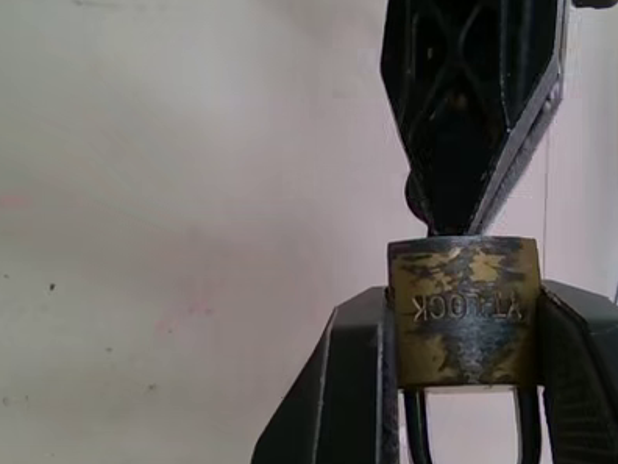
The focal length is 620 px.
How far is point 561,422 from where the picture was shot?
78mm

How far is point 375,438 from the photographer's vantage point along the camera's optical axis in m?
0.062

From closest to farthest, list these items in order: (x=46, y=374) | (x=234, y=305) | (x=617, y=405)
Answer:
1. (x=617, y=405)
2. (x=46, y=374)
3. (x=234, y=305)

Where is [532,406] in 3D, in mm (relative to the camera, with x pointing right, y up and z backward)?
(33, -26, -86)

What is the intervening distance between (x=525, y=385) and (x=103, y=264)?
104 millimetres

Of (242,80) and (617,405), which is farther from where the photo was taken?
(242,80)

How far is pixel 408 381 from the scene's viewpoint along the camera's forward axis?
3.52 inches

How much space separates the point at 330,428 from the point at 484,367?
33mm

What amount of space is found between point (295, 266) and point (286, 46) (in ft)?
0.236

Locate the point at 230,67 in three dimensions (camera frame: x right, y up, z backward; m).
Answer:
(-0.023, 0.048, -0.188)

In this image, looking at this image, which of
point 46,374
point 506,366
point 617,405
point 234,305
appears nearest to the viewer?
point 617,405

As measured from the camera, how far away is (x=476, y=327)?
0.290 ft

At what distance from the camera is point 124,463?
14.3cm

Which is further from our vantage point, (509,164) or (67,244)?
(67,244)

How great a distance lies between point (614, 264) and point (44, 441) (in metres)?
0.330

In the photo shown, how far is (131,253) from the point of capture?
0.157 m

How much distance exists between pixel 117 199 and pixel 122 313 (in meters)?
0.028

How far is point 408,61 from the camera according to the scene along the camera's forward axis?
4.01 inches

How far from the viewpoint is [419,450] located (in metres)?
0.093

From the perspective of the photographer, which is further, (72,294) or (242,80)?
(242,80)

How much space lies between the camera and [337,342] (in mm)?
80

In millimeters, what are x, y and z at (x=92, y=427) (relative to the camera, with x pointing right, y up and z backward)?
(-48, -44, -141)
